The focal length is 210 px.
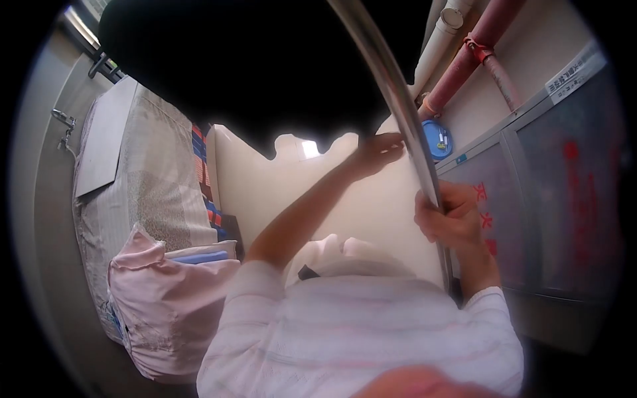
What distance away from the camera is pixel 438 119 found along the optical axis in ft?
3.39

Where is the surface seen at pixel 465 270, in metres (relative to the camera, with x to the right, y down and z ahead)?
(0.201, 0.109, 0.218)

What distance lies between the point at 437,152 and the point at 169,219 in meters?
1.30

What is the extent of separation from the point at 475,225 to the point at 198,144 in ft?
3.95

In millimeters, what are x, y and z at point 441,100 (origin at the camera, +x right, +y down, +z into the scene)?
(651, -499, 897)

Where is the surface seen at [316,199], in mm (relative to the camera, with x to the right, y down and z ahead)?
(-9, 13, 337)

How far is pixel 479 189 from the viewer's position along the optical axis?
2.230ft

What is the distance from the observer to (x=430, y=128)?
103.5 centimetres

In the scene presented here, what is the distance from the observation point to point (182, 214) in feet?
2.08

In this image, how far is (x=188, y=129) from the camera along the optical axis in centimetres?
86.6

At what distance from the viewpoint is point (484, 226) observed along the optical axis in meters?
0.68

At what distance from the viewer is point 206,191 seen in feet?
3.08

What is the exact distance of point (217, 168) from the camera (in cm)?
122.7

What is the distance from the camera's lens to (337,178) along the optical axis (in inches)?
13.72
